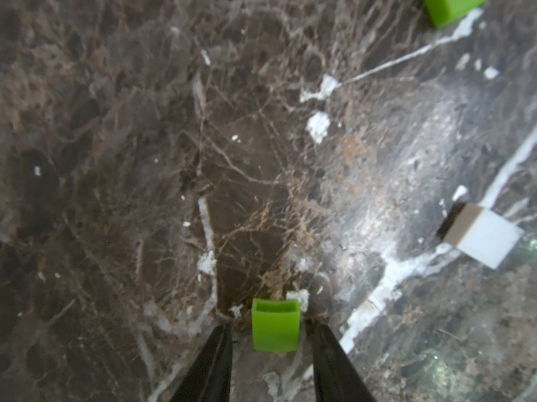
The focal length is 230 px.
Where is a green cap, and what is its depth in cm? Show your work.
Position in the image: (277, 316)
Edges: (252, 324), (299, 326)
Size in pixels = √((299 - 252)² + (326 - 324)²) = 47 px
Physical size ≈ 1.8 cm
Depth = focal length × physical size / size in pixels = 230 × 1.8 / 47 = 8.8 cm
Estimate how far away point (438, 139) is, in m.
0.083
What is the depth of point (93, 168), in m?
0.086
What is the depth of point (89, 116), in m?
0.083
